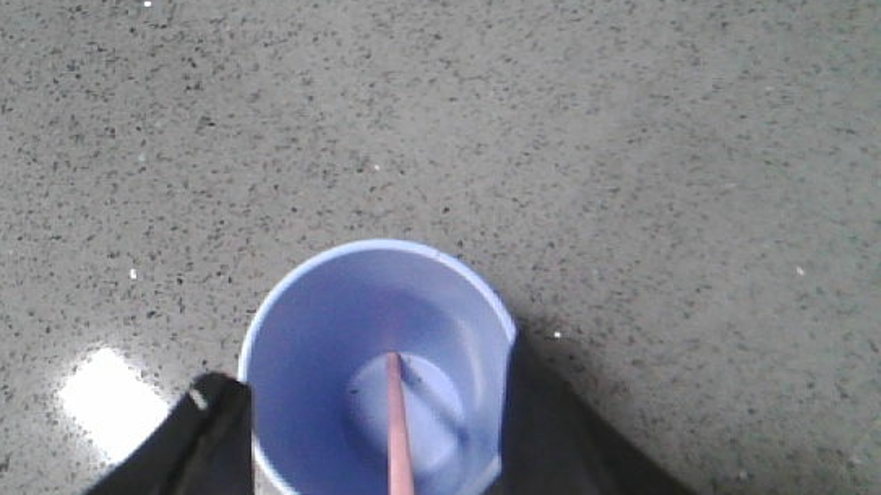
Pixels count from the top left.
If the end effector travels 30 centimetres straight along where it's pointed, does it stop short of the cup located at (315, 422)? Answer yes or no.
No.
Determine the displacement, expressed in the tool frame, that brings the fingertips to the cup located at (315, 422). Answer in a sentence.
The gripper should go 1.8 centimetres to the left, 9.3 centimetres down and 13.1 centimetres forward.
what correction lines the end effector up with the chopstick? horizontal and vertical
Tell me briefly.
Approximately 0.8 centimetres to the right and 7.1 centimetres down.
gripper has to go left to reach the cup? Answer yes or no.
Yes.
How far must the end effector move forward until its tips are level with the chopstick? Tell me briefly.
7.8 centimetres or so.
